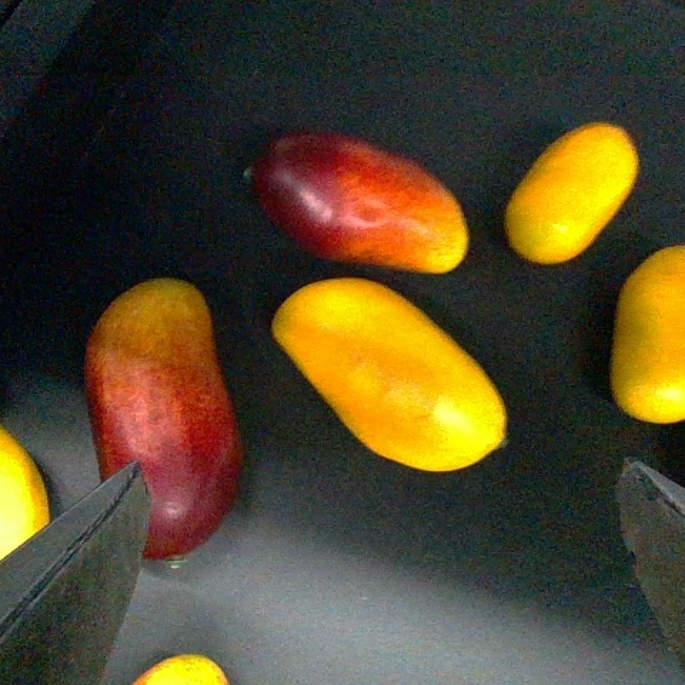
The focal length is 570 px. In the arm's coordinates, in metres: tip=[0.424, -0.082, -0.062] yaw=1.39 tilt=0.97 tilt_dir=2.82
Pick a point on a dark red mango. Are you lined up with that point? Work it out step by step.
Dark red mango: at (161, 414)
Spot straight below the gripper: (257, 557)
Error right in the image ≈ -0.046 m
Error up in the image ≈ 0.048 m
Image right, in the arm's axes = (cos(yaw), sin(yaw)) = (cos(1.39), sin(1.39)) = (0.180, 0.984)
Image up, in the arm's axes = (-sin(yaw), cos(yaw)) = (-0.984, 0.180)
Move = error right × image right + error up × image up = -0.046 × (0.180, 0.984) + 0.048 × (-0.984, 0.180) = (-0.056, -0.037) m
Target = tip + move = (0.424, -0.082) + (-0.056, -0.037) = (0.368, -0.119) m
Length of the move = √((-0.056)² + (-0.037)²) = 0.067 m
Lined up (within 0.02 m)? 0.067 ≥ 0.02, so no
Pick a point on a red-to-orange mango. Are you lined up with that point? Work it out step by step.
Red-to-orange mango: at (363, 199)
Spot straight below the gripper: (257, 557)
Error right in the image ≈ 0.033 m
Error up in the image ≈ 0.160 m
Image right, in the arm's axes = (cos(yaw), sin(yaw)) = (cos(1.39), sin(1.39)) = (0.180, 0.984)
Image up, in the arm's axes = (-sin(yaw), cos(yaw)) = (-0.984, 0.180)
Move = error right × image right + error up × image up = 0.033 × (0.180, 0.984) + 0.160 × (-0.984, 0.180) = (-0.151, 0.061) m
Target = tip + move = (0.424, -0.082) + (-0.151, 0.061) = (0.273, -0.021) m
Length of the move = √((-0.151)² + 0.061²) = 0.163 m
Lined up (within 0.02 m)? 0.163 ≥ 0.02, so no
